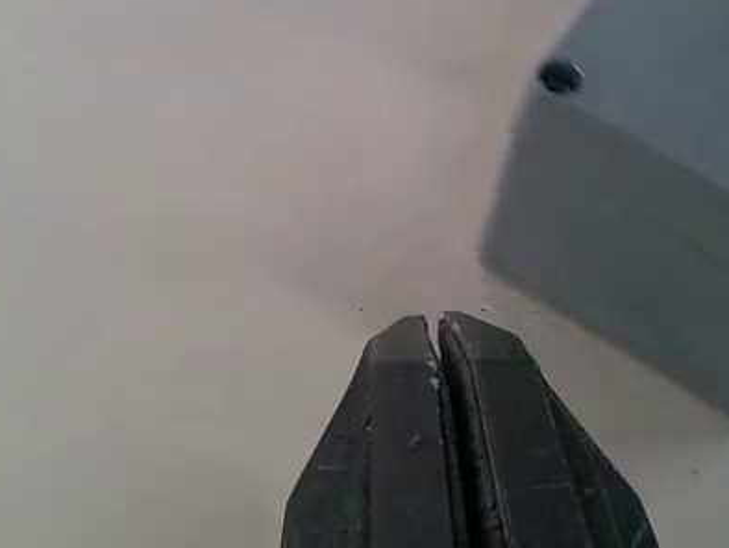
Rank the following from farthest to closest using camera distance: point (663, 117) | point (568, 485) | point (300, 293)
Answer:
point (300, 293) > point (663, 117) > point (568, 485)

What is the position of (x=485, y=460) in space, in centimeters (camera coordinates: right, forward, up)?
(1.1, 6.5, -1.7)

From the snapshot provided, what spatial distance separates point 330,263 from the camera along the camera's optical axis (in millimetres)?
165

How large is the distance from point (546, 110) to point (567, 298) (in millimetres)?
51

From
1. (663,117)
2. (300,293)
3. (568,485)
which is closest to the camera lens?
(568,485)

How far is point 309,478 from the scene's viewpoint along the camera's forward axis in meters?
0.067

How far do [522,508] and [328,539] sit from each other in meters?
0.016

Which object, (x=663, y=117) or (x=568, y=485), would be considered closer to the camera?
(x=568, y=485)

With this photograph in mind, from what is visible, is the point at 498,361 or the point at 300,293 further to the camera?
the point at 300,293

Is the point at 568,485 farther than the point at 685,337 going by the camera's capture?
No

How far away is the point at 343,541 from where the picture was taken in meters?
0.060

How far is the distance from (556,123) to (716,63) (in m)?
0.030

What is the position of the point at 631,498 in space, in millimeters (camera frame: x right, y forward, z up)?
(24, 65, -20)

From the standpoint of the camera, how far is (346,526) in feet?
0.200

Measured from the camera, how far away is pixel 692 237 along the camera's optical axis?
0.121m

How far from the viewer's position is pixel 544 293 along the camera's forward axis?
160 mm

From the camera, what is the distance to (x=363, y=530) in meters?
0.060

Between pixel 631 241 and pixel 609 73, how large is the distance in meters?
0.030

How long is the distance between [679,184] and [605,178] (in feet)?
0.041

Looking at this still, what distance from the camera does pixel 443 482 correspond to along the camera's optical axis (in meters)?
0.063

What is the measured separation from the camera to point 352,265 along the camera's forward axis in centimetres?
16.4

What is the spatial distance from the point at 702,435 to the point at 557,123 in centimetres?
7.4

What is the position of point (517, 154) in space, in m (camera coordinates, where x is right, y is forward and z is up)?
(0.028, 0.132, 0.022)
